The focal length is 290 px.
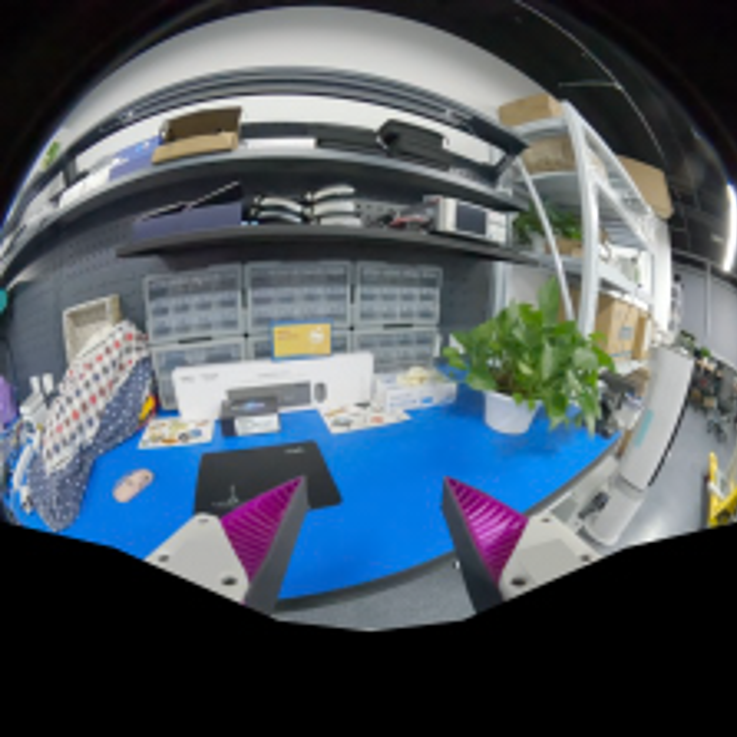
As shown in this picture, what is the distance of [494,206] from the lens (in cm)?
89.3

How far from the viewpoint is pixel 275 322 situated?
731mm

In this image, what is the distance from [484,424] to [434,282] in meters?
0.449

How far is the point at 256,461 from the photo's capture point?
1.786ft

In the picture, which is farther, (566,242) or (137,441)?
(566,242)

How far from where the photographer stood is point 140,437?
21.55 inches

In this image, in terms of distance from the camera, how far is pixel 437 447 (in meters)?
0.616

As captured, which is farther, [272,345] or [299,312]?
[299,312]

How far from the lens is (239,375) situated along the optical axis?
0.674 metres

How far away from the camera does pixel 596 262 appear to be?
63.2cm

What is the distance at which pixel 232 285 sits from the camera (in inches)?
25.85

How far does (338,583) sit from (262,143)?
944 mm

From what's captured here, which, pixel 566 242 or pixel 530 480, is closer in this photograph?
pixel 530 480

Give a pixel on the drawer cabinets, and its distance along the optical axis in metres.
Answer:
[292, 318], 0.743 metres

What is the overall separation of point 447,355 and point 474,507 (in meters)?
0.583

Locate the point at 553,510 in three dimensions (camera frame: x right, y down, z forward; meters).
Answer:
(0.998, 0.768, 1.175)

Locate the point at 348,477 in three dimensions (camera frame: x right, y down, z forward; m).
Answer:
(-0.038, 0.206, 0.519)

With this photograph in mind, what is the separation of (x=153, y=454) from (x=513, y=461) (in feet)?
2.673
